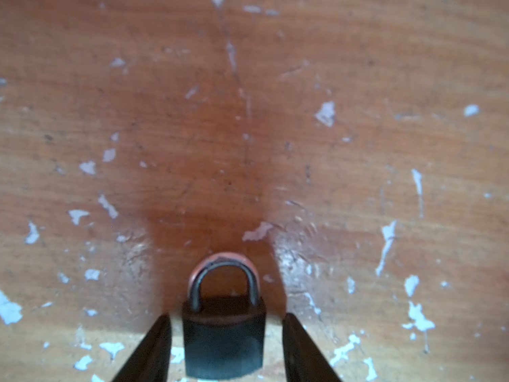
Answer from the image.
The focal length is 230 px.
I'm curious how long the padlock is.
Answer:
That's around 47 mm.
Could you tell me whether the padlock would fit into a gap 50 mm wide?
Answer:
yes
